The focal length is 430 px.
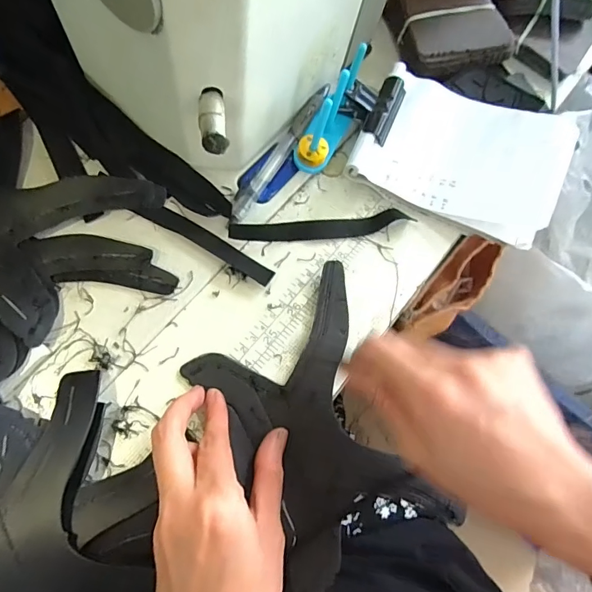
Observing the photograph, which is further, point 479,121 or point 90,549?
point 479,121

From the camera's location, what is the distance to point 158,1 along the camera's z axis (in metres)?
0.18

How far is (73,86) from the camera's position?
304 millimetres

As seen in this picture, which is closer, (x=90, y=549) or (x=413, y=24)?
(x=90, y=549)

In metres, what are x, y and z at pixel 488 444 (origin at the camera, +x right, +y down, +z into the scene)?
(0.084, 0.064, 0.185)

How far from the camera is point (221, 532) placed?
0.600ft

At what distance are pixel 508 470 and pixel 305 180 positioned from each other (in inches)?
9.15

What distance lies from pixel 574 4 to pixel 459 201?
21.1cm

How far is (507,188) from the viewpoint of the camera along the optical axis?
304 mm

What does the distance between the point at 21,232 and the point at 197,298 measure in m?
0.12

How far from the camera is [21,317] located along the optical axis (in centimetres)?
25.8

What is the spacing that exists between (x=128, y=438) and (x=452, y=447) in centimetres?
18.6

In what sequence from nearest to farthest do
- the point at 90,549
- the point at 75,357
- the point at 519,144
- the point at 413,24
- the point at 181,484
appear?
the point at 181,484 < the point at 90,549 < the point at 75,357 < the point at 519,144 < the point at 413,24

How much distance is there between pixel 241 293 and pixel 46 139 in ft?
0.57

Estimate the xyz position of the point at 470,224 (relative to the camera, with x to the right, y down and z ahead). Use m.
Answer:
(0.126, -0.052, 0.309)

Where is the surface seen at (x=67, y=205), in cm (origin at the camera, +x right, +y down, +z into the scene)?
(-15.0, -5.9, 28.0)

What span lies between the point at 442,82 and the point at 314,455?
0.30 metres

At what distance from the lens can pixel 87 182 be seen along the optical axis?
0.945 feet

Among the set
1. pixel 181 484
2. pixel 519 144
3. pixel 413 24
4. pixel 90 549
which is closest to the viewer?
pixel 181 484

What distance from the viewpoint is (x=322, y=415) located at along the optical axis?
264 mm

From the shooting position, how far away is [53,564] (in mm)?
213

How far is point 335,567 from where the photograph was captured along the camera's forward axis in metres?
0.23

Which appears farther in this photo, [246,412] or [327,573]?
[246,412]
